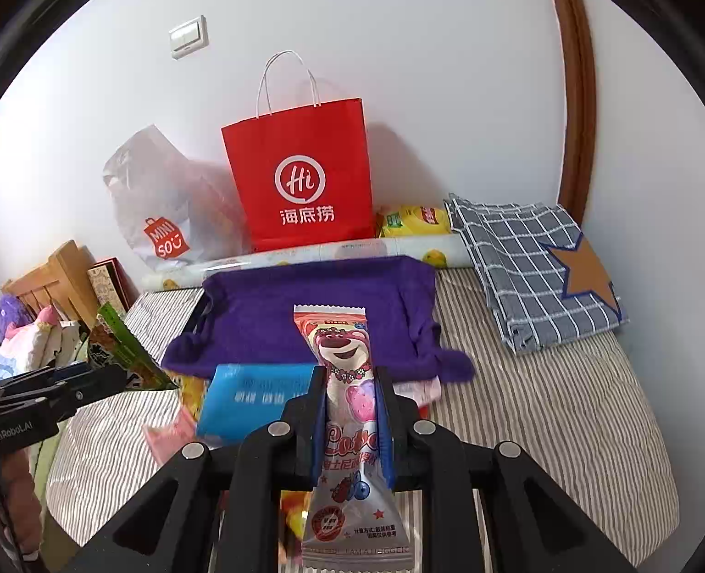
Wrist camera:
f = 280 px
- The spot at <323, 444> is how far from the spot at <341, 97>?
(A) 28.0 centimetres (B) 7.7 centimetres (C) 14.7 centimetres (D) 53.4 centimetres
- D
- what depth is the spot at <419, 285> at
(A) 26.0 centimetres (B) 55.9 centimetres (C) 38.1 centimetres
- C
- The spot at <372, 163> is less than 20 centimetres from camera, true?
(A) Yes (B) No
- B
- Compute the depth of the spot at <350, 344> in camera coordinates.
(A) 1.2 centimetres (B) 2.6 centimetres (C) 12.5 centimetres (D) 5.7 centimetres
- C
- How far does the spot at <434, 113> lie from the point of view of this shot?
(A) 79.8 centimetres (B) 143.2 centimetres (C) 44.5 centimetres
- C
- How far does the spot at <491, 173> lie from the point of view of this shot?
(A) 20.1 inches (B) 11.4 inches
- A
